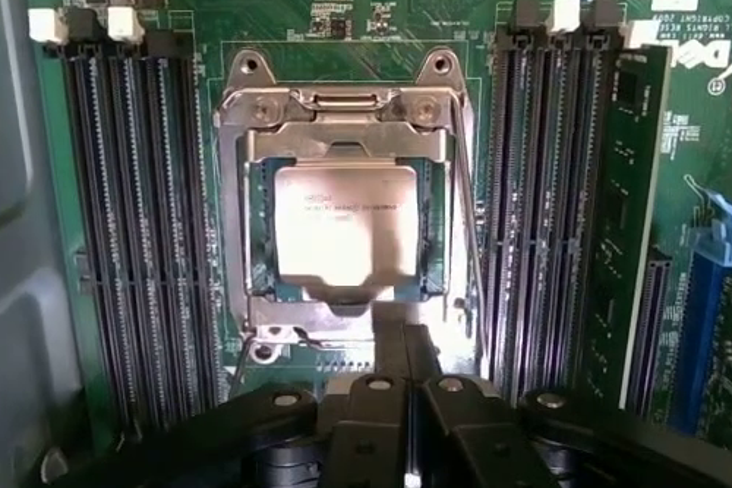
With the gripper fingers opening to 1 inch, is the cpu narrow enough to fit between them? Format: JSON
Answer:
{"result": false}
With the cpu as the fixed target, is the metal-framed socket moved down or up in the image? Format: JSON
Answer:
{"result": "down"}
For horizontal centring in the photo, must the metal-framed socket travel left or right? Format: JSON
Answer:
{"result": "right"}
